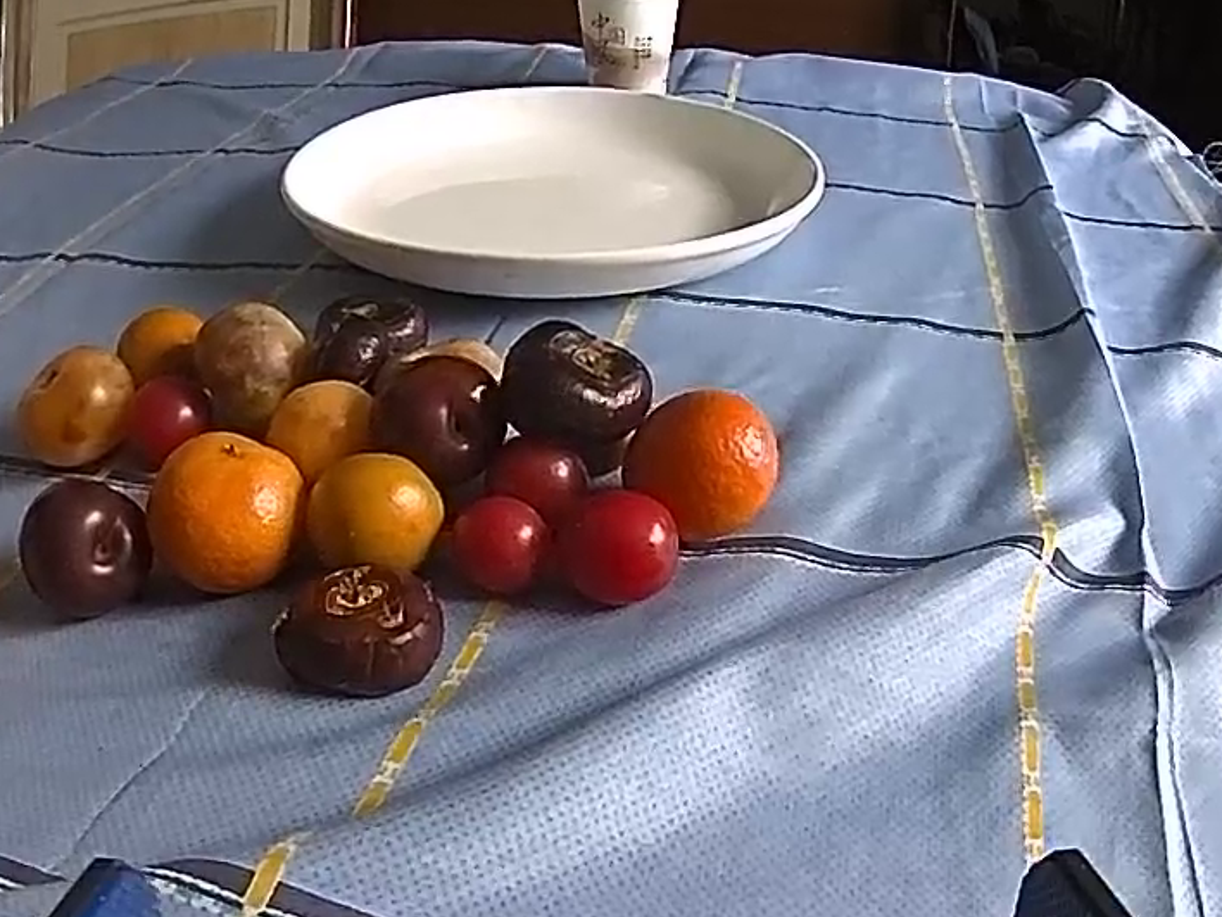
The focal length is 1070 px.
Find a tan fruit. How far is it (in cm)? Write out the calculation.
Position in the image: (371, 506)
Opposite edges: (307, 507), (444, 516)
Apparent size = sqrt((444 - 307)^2 + (516 - 507)^2) = 137 px
Real size: about 3.7 cm
Distance from the camera = focal length * real size / apparent size = 1070 * 3.7 / 137 = 28.9 cm
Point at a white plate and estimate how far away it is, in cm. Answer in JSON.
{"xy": [515, 196], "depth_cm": 51.2}
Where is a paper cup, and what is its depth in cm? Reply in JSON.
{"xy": [620, 7], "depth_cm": 62.0}
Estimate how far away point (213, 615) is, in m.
0.282
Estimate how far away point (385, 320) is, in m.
0.376
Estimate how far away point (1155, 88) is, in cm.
118.1
